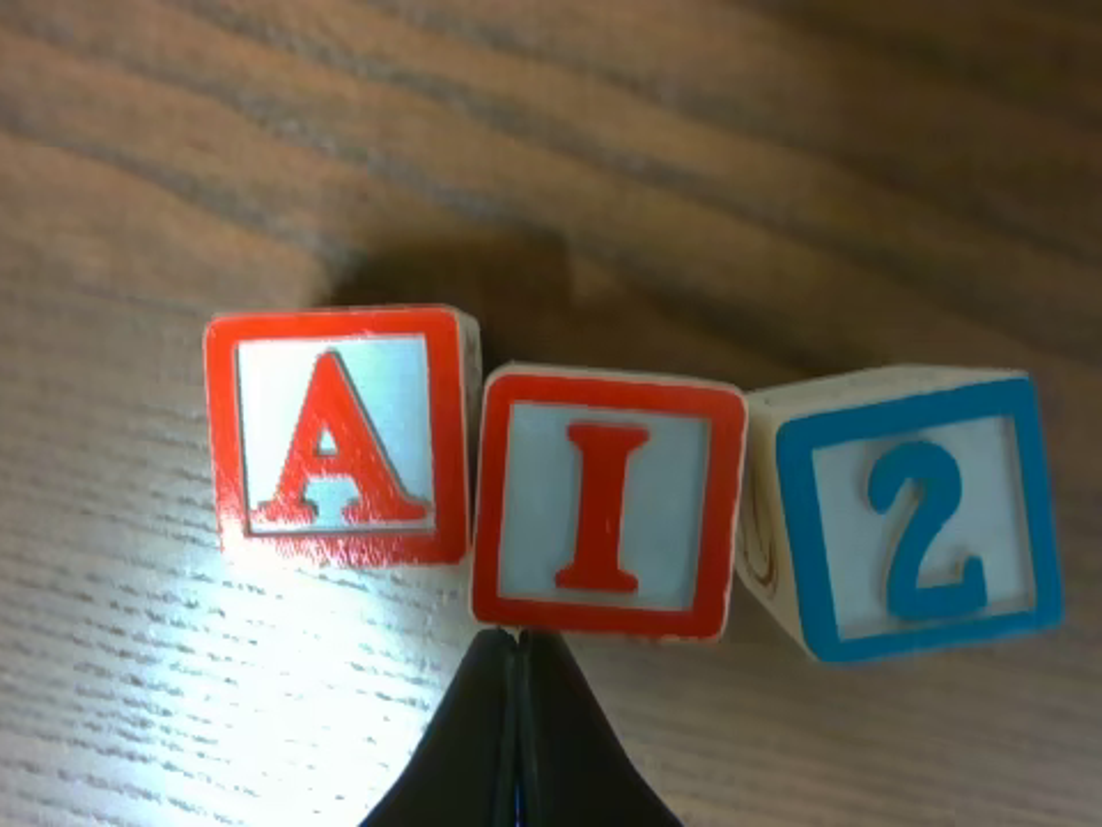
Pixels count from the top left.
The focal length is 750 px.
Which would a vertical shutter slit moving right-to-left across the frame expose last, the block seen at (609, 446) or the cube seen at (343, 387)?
The cube
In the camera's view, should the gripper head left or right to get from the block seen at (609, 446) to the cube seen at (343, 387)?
Left
